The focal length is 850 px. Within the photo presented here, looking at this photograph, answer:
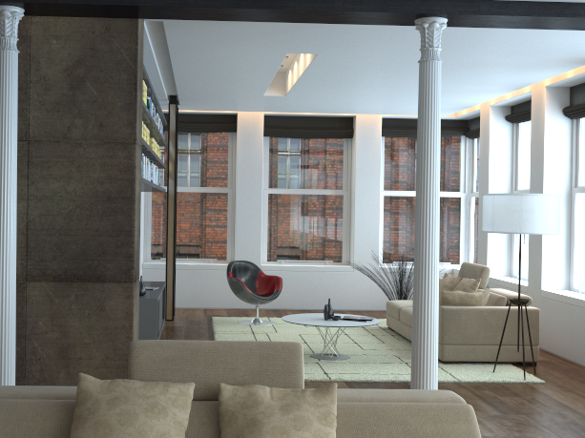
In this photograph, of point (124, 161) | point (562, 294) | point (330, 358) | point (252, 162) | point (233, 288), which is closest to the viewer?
point (124, 161)

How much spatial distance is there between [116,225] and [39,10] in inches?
62.7

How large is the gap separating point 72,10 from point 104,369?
8.37 ft

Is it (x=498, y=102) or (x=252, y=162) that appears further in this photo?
(x=252, y=162)

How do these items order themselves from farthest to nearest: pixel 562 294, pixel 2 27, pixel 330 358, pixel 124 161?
pixel 562 294 → pixel 330 358 → pixel 124 161 → pixel 2 27

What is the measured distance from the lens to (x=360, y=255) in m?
13.1

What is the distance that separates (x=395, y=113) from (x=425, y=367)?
7.23 meters

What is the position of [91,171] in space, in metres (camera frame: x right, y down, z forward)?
(-1.45, -0.34, 6.00)

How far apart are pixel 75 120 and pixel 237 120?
712 cm

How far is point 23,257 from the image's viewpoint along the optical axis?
235 inches

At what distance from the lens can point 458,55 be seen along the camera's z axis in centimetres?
796

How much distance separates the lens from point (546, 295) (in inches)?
385

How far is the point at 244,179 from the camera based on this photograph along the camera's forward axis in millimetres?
12903

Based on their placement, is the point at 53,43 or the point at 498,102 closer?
the point at 53,43

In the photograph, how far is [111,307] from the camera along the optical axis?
237 inches

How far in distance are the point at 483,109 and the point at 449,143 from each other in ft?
5.48

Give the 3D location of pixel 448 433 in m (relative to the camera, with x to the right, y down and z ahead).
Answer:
(0.68, 0.94, 3.76)

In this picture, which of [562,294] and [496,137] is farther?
[496,137]

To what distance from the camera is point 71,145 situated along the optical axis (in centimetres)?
598

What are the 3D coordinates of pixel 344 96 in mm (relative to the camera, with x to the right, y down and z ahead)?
(655, -1566, 10908)

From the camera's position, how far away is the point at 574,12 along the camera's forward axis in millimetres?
5922

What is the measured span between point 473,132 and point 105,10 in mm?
8365

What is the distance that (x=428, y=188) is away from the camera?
5961 millimetres
